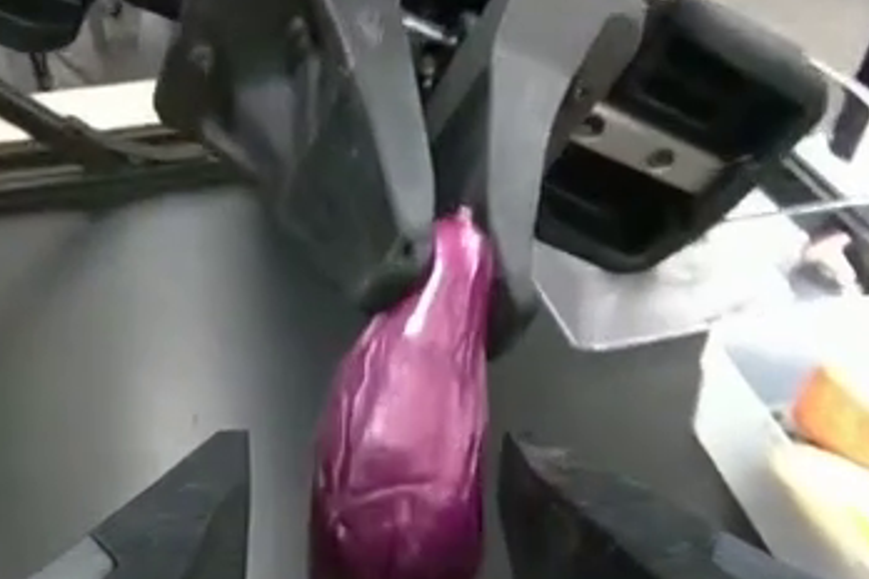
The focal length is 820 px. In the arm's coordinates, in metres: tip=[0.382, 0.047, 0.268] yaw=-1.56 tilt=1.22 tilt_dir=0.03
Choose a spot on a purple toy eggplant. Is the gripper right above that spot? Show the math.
Purple toy eggplant: pixel (403, 492)
Going straight down, the gripper lands at: (396, 479)
Offset right in the picture: about 0.000 m
Offset up in the picture: about -0.012 m
Picture right, in the arm's axes = (cos(yaw), sin(yaw)) = (cos(-1.56), sin(-1.56)) = (0.011, -1.000)
Picture up, in the arm's axes = (-sin(yaw), cos(yaw)) = (1.000, 0.011)
Move = offset right * picture right + offset up * picture up = 0.000 * (0.011, -1.000) + (-0.012) * (1.000, 0.011) = (-0.012, 0.000) m
Target = tip + move = (0.382, 0.047) + (-0.012, 0.000) = (0.370, 0.047) m
Length of the move = sqrt((-0.012)^2 + 0.000^2) = 0.012 m
Lined up (within 0.02 m)? 0.012 < 0.02, so yes
